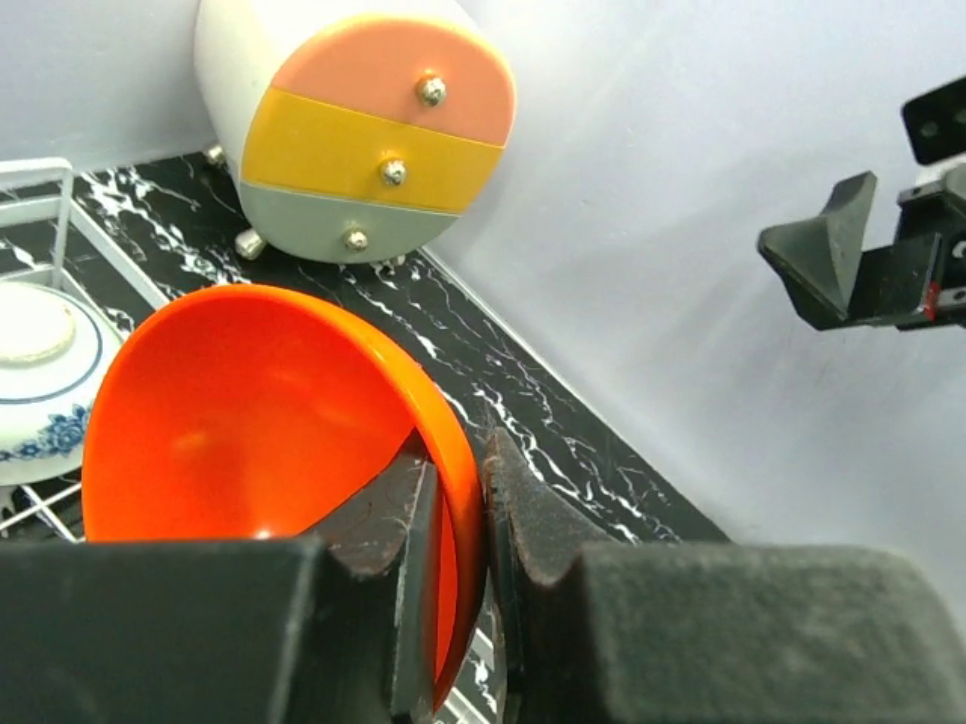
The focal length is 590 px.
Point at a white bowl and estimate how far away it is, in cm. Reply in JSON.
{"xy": [58, 346], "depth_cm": 28.4}
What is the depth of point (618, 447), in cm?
65.6
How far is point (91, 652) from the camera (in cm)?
3.1
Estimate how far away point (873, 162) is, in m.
0.50
